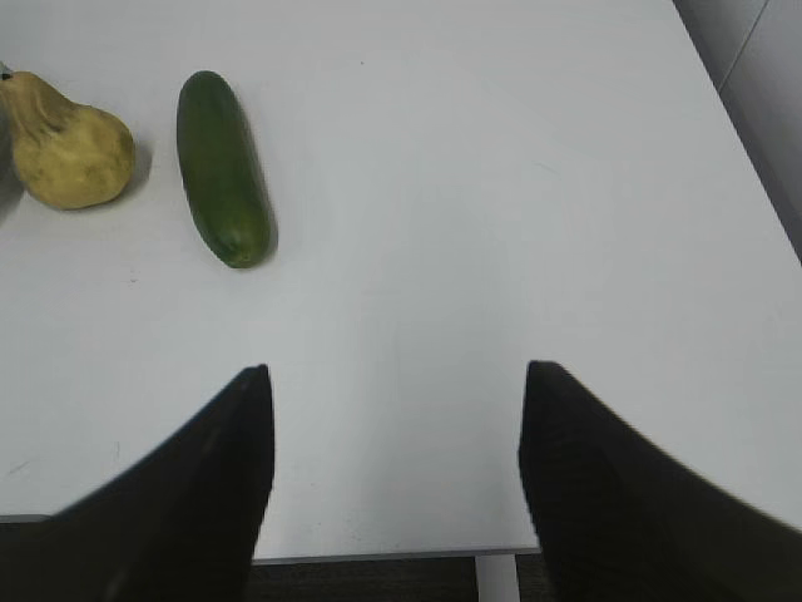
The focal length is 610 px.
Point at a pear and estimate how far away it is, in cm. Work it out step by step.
Pixel: (69, 151)
Edges: (30, 194), (78, 103)
Apparent span = √((78 − 30)² + (194 − 103)²) = 103 px
True span ≈ 6.5 cm
Distance from the camera = focal length × true span ÷ apparent span = 610 × 6.5 ÷ 103 = 38.5 cm
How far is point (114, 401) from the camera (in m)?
0.347
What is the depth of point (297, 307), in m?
0.382
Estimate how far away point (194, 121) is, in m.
0.419
